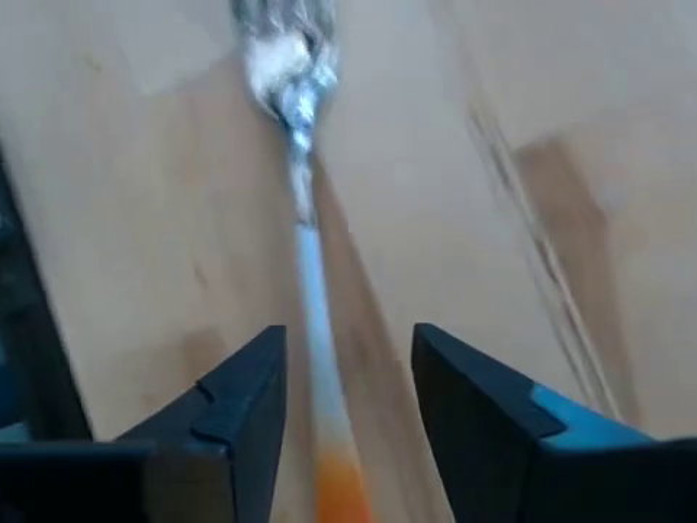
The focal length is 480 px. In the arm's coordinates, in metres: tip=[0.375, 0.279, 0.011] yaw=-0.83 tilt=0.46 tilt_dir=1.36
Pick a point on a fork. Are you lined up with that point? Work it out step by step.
Fork: at (283, 26)
Where the gripper would land: (367, 333)
Gap right in the image ≈ -0.023 m
Gap up in the image ≈ 0.085 m
Image right, in the arm's axes = (cos(yaw), sin(yaw)) = (cos(-0.83), sin(-0.83)) = (0.675, -0.738)
Image up, in the arm's axes = (-sin(yaw), cos(yaw)) = (0.738, 0.675)
Move = gap right × image right + gap up × image up = -0.023 × (0.675, -0.738) + 0.085 × (0.738, 0.675) = (0.047, 0.074) m
Goal = tip + move = (0.375, 0.279) + (0.047, 0.074) = (0.422, 0.353) m
Length of the move = √(0.047² + 0.074²) = 0.088 m
Lined up (within 0.02 m)? 0.088 ≥ 0.02, so no
